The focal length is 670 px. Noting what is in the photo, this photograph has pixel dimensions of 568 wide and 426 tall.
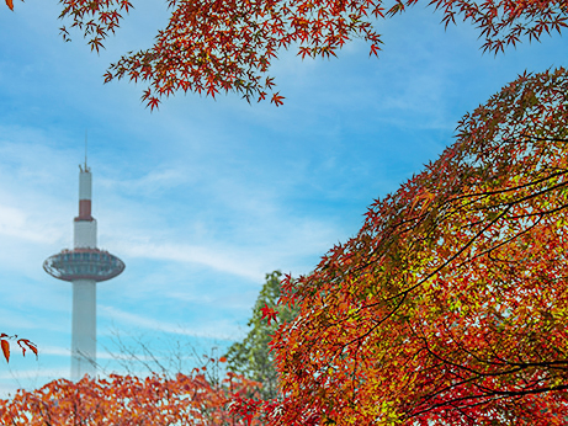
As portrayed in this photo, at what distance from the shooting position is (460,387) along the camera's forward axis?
4.43 metres

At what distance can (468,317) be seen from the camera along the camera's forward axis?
442 centimetres

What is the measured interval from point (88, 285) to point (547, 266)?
54078 millimetres

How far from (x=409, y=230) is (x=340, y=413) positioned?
1.22m

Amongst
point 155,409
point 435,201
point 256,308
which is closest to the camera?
point 435,201

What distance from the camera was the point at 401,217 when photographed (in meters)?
3.86

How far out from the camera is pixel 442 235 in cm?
390

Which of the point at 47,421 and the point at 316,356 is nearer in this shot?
the point at 316,356

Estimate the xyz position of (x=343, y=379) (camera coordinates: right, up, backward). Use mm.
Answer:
(372, -1056, -4234)

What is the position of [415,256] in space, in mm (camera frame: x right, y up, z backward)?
(746, -250, -3863)

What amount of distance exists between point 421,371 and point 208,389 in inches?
191

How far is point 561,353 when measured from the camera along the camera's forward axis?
4.26 metres

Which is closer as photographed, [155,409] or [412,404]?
[412,404]

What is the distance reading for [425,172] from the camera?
3988 millimetres

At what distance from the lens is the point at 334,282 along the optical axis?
13.2ft

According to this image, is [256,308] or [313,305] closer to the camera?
[313,305]

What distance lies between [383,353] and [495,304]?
92cm

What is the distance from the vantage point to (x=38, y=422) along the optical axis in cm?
840

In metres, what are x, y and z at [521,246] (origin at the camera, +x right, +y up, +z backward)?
(1.60, -0.23, -4.65)

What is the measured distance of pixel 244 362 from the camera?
58.8 feet

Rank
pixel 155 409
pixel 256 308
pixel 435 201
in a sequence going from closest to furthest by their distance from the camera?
1. pixel 435 201
2. pixel 155 409
3. pixel 256 308

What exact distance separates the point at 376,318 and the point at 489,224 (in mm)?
881

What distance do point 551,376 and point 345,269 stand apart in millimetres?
1567
